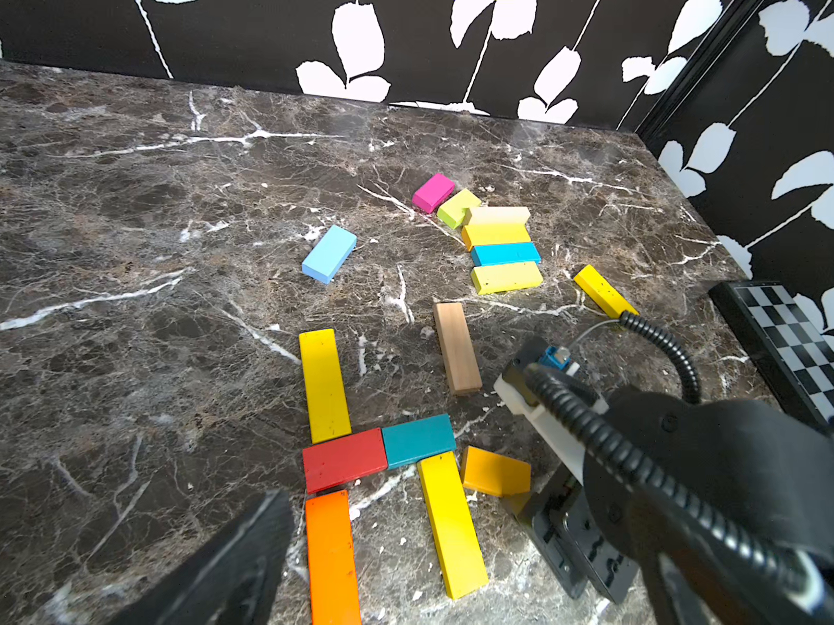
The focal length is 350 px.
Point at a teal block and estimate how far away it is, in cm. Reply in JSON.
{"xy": [418, 438], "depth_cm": 29.6}
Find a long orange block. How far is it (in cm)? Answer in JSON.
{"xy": [332, 558], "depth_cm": 23.8}
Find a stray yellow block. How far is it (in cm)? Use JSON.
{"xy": [603, 290], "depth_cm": 46.5}
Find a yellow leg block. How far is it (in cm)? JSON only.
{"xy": [452, 524], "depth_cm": 27.1}
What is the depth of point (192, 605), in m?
0.06
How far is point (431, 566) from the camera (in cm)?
26.6
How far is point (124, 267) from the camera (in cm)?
30.6
